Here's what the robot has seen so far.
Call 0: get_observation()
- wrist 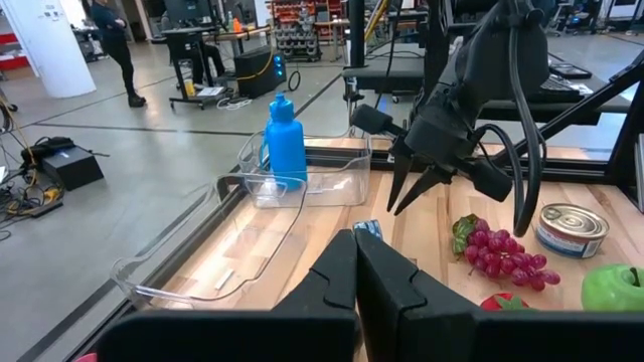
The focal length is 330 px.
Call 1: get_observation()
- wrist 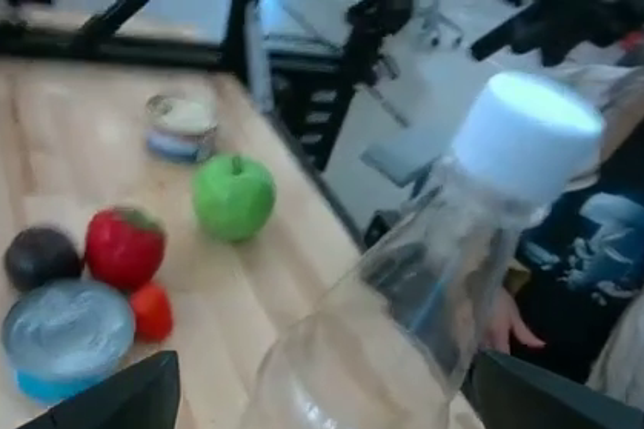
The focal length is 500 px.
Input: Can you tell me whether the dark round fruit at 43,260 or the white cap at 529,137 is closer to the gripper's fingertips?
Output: The white cap
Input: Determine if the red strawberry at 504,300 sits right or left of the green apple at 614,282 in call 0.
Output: Left
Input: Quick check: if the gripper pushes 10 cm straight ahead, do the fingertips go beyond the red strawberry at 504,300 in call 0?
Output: Nope
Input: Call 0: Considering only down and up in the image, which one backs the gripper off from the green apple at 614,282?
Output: Up
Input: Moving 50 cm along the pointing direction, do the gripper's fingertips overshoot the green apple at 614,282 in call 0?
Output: Yep
